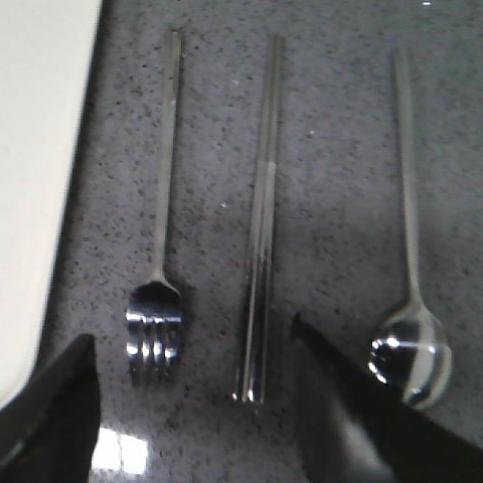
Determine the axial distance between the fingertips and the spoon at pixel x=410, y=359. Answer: 9.6cm
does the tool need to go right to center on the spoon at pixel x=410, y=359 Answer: yes
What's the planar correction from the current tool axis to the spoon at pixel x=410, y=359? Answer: 9.9cm to the right, 6.5cm down
